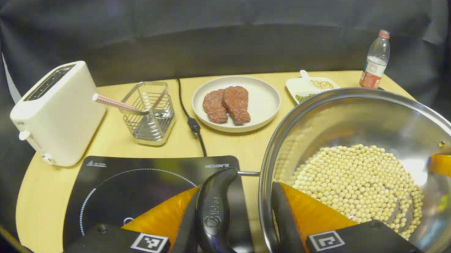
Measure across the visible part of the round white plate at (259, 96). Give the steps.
Physical size ≈ 22.3 cm
Edges: (191, 104), (279, 104)
Size in pixels = 279 − 191 = 88 px
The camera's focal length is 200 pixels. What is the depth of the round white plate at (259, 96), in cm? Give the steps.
Depth = focal length × physical size ÷ size in pixels = 200 × 22.3 ÷ 88 = 50.7 cm
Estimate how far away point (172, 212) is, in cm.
9.6
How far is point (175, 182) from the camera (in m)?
0.260
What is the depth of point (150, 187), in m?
0.249
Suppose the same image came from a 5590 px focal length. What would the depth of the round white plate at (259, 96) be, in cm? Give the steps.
Depth = focal length × physical size ÷ size in pixels = 5590 × 22.3 ÷ 88 = 1416.6 cm
